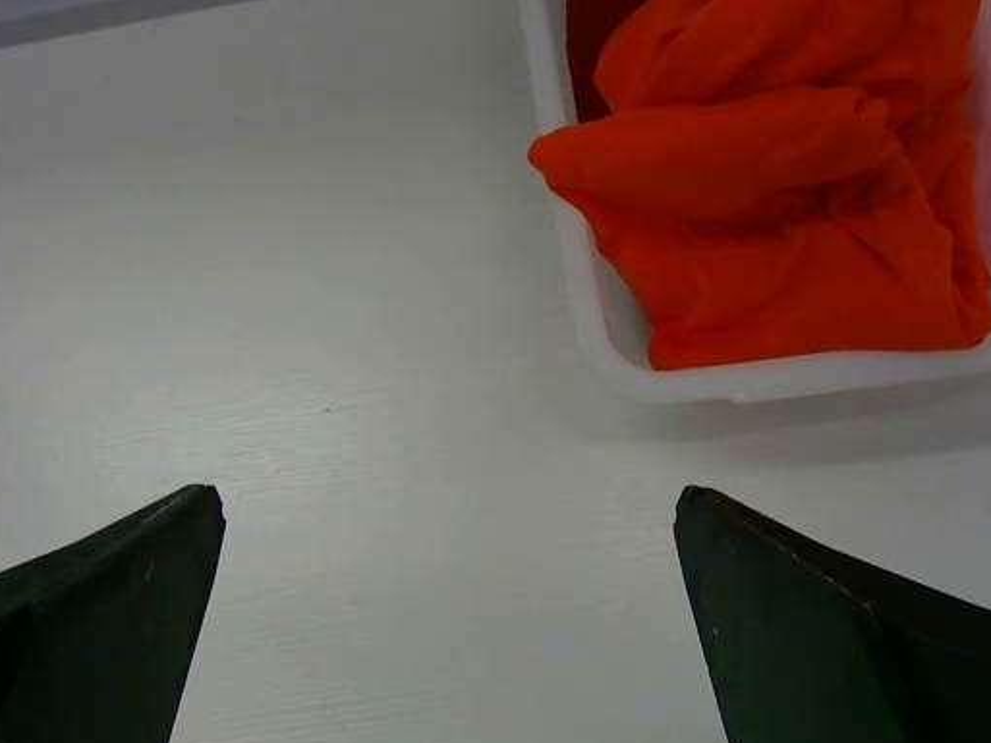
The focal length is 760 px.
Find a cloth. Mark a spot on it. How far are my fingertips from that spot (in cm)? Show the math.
Where the fingertips would meet: at (443, 503), depth: about 14.9 cm
Cloth: at (773, 182), depth: about 29.4 cm
Forward = object depth - fingertip depth = 29.4 - 14.9 = 14.5 cm
Right of the fingertips: about 12.8 cm
Down from the fingertips: about -10.4 cm
Total distance = sqrt(forward^2 + right^2 + down^2) = sqrt(14.5^2 + 12.8^2 + (-10.4)^2) = 22.0 cm
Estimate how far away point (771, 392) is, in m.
0.33
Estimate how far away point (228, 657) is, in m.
0.43
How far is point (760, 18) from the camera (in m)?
0.28
